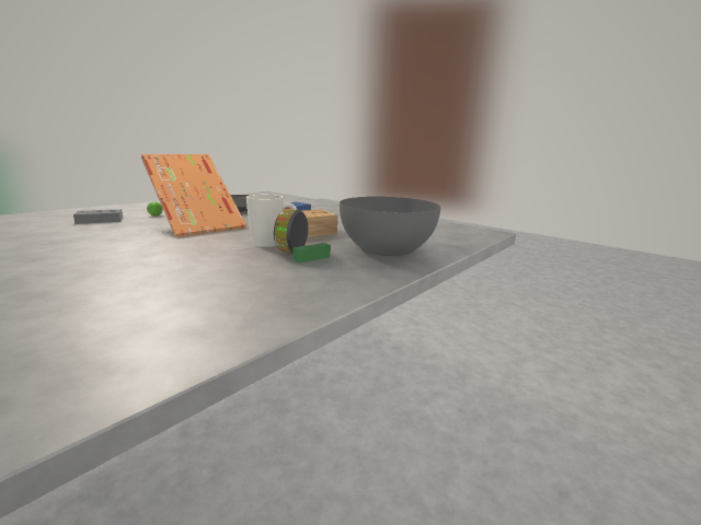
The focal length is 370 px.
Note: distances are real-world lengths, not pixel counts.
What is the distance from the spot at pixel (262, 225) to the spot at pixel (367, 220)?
about 22.2 cm

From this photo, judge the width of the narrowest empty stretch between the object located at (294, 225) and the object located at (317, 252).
about 1.8 cm

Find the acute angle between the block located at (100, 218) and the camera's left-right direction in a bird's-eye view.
about 25 deg

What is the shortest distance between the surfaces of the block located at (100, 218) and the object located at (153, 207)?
about 5.8 cm

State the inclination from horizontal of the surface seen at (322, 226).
about 90 deg

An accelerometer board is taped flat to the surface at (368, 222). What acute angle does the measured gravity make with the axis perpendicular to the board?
about 82 deg

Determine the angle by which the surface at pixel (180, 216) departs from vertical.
about 52 deg

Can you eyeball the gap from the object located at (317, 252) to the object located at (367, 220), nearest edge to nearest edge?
about 4.9 cm

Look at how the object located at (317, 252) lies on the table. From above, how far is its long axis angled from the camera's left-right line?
about 38 deg

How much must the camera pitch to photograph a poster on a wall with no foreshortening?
about 18 deg

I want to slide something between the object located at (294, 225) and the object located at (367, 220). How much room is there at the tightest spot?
about 6.7 cm

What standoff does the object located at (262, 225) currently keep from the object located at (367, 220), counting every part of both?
about 9.2 cm

